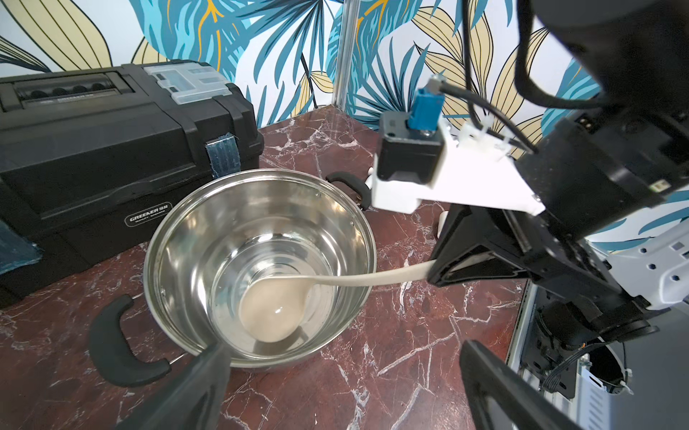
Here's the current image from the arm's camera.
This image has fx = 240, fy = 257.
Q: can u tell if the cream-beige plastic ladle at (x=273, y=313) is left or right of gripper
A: Left.
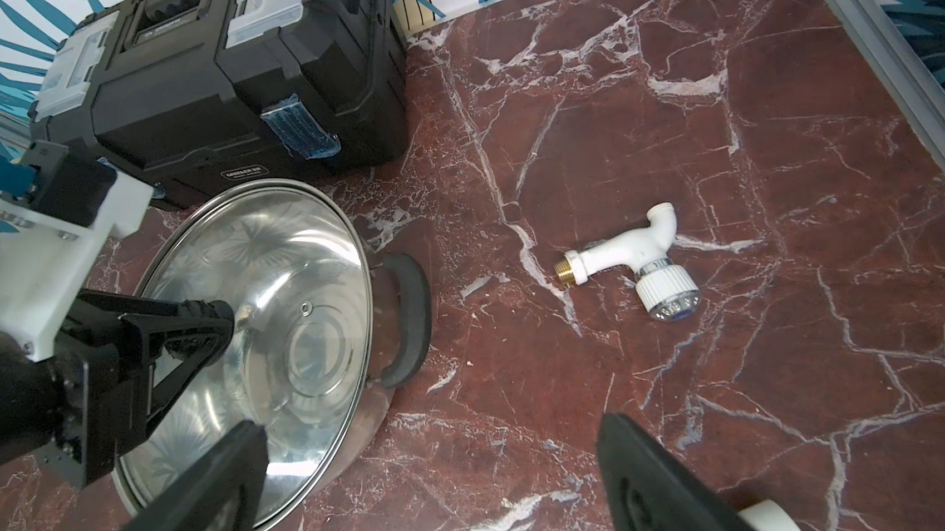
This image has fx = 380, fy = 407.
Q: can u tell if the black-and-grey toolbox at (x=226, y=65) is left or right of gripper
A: Left.
